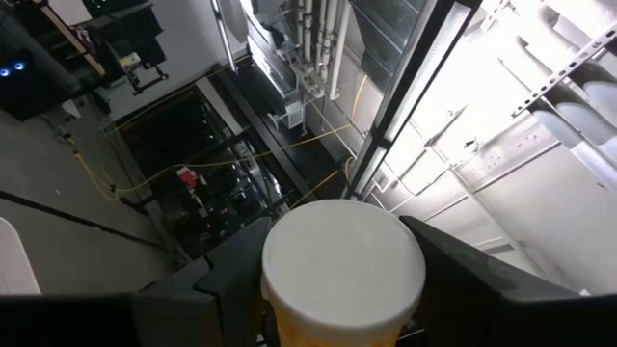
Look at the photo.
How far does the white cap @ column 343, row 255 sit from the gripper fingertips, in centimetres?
2.3 centimetres
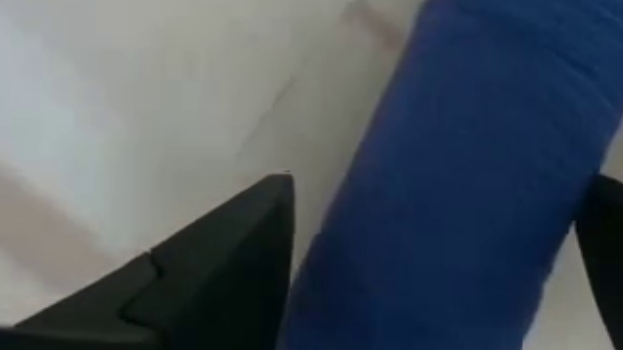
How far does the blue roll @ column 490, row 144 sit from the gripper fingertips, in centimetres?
1.5 centimetres
